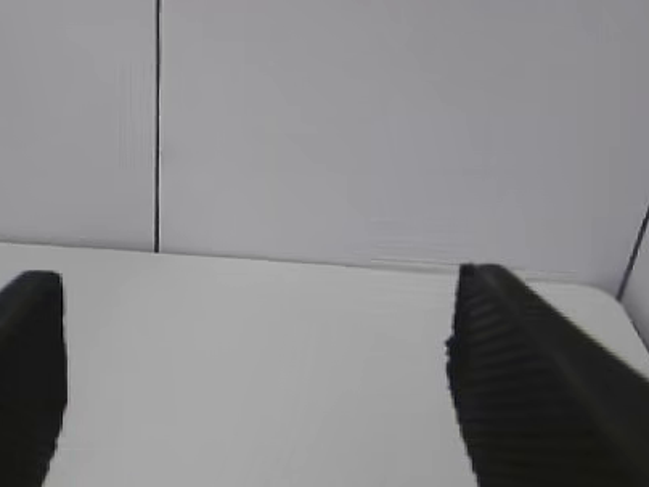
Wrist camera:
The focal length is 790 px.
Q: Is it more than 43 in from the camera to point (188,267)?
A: Nope.
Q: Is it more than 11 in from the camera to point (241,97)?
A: Yep.
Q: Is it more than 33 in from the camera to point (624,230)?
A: Nope.
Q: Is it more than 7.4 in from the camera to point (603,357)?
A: Nope.
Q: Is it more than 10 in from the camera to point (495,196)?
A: Yep.
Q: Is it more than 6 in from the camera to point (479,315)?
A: Nope.
